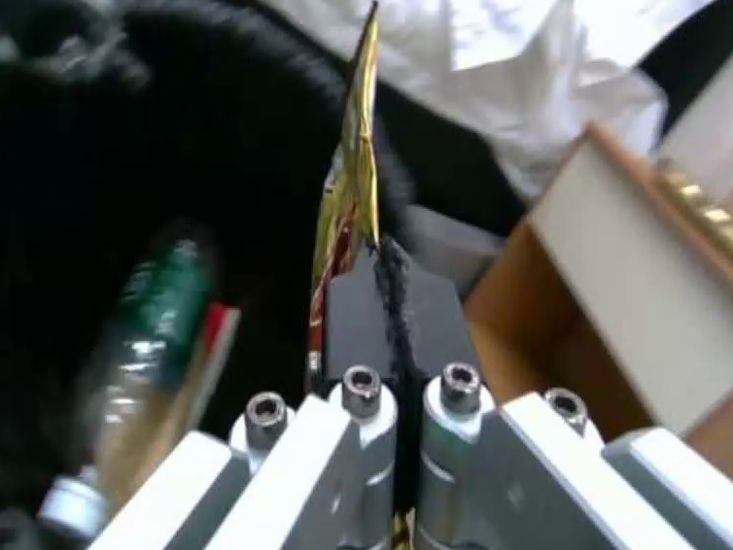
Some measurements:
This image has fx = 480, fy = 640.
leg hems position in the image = No leg hems in this image.
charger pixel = Can't see any charger.
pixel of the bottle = (157,324)
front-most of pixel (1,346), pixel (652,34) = pixel (1,346)
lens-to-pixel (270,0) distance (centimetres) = 61.6
